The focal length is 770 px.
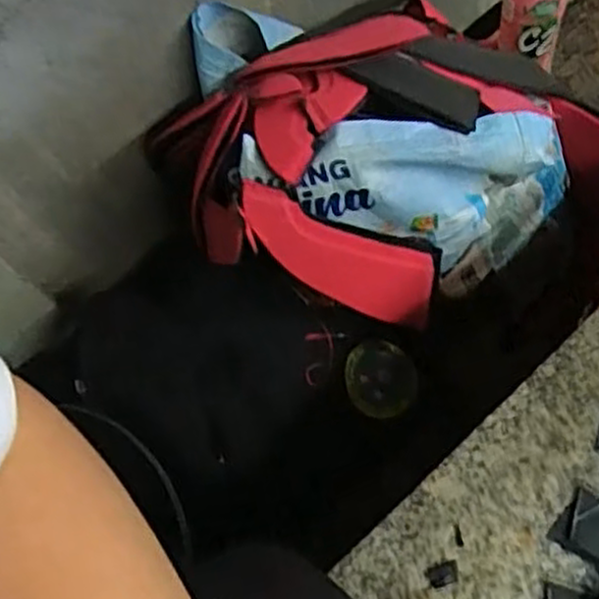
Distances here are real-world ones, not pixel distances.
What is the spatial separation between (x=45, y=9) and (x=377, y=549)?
481 mm

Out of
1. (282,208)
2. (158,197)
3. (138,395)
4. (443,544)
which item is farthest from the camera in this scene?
(158,197)

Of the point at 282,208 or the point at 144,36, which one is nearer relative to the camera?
the point at 282,208

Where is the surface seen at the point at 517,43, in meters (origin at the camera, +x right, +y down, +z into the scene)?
(0.221, -0.260, 0.740)

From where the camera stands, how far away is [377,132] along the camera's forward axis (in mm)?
590

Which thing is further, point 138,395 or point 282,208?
point 138,395

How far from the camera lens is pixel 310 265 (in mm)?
619

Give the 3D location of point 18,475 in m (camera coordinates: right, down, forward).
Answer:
(-0.098, 0.062, 0.293)

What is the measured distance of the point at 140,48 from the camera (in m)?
0.700

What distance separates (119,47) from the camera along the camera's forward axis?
2.245ft

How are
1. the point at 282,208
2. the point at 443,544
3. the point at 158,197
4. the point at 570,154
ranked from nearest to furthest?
1. the point at 443,544
2. the point at 282,208
3. the point at 570,154
4. the point at 158,197

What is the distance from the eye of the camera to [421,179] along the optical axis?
0.600 m

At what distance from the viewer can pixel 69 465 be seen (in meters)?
0.303

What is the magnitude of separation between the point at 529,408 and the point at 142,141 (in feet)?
1.655

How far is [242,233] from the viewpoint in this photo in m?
0.608

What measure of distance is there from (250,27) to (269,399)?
1.174 ft

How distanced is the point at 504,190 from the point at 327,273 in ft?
0.552

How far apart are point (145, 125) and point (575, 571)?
0.569 metres

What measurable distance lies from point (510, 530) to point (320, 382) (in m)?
0.280

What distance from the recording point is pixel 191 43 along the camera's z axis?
0.733 meters

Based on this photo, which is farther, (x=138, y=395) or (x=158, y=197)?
(x=158, y=197)

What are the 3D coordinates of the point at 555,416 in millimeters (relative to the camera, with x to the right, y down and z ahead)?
(145, 66, 420)

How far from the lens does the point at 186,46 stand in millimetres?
733
